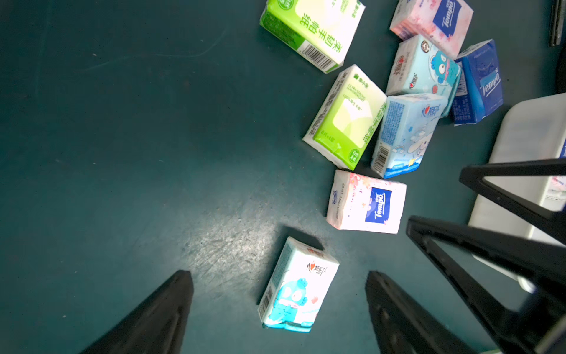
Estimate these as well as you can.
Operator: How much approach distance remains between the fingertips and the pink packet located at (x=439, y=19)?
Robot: ~16.5cm
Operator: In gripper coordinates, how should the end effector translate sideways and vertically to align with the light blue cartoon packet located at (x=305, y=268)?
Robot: Right by 2.2cm, down by 6.4cm
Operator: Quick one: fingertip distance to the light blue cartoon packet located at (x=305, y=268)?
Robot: ~9.0cm
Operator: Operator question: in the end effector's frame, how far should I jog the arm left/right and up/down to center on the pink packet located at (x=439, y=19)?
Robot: Right by 15.0cm, up by 12.5cm
